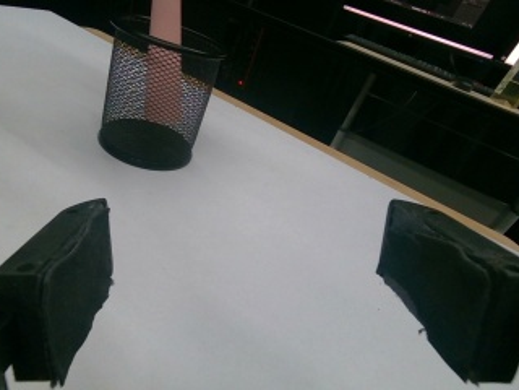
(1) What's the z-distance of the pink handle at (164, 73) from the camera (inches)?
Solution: Roughly 9.7in.
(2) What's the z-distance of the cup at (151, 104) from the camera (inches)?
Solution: Roughly 10.2in.
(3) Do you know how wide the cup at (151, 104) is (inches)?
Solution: It's about 3.0in across.
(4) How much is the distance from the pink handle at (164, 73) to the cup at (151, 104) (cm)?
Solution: Looks like 2.5cm.
